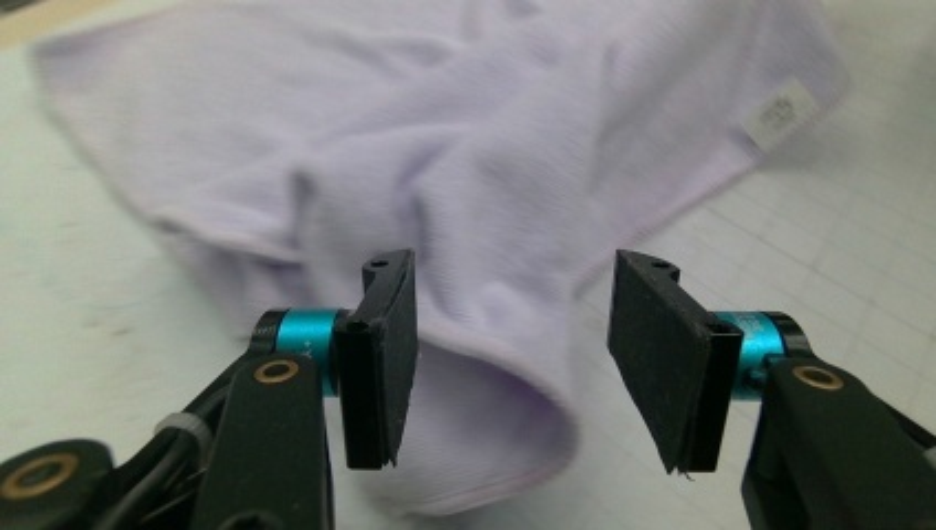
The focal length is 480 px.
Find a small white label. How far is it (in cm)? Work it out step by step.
Pixel: (791, 107)
Endpoints: (768, 100), (791, 129)
Span in the image = √((791 - 768)² + (129 - 100)²) = 37 px
Actual span ≈ 1.9 cm
Depth = focal length × actual span / span in the image = 480 × 1.9 / 37 = 24.6 cm
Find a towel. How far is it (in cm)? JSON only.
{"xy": [321, 133], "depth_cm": 23.7}
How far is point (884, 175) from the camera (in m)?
0.236
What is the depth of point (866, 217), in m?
0.222
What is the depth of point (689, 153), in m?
0.232
